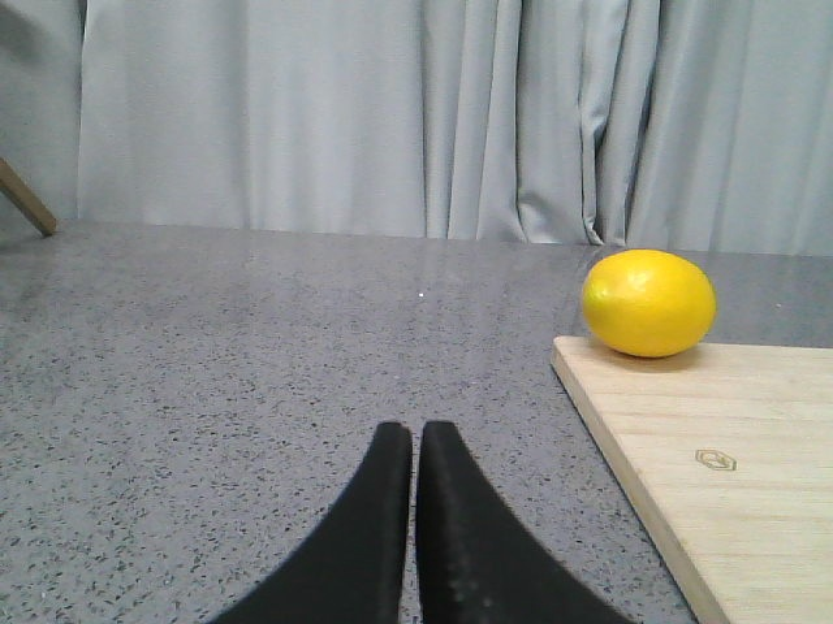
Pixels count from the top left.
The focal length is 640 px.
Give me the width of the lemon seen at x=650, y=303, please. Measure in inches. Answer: Somewhere near 3.0 inches.
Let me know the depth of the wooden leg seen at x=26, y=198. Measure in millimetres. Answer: Close to 590 millimetres.
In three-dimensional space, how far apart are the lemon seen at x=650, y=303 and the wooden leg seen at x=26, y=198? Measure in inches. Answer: About 21.5 inches, straight-line.
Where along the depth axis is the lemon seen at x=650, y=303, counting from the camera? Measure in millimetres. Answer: About 356 millimetres from the camera.
